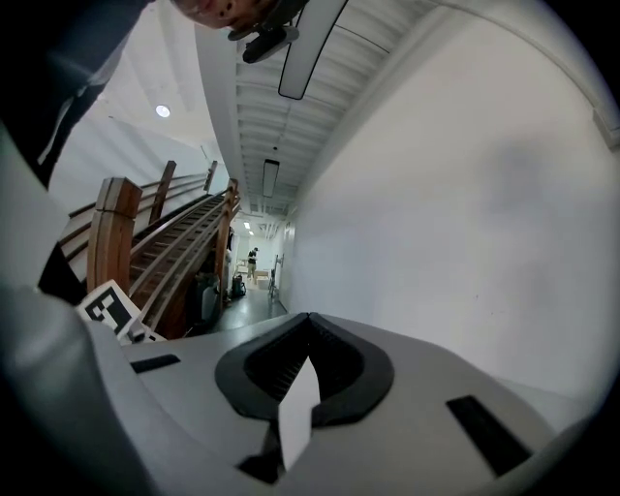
**what depth is pixel 238,186 at**
The depth is 252cm.

**How far is pixel 232,151 from me, looking through this camera?**
Depth: 156cm.

**Depth reading at pixel 290,146?**
The camera is 171cm from pixel 290,146.

**what is distance of pixel 278,262 to the camera**
About 344cm from the camera.

**Tell me the distance from the viewpoint to pixel 388,222.**
64cm or so.

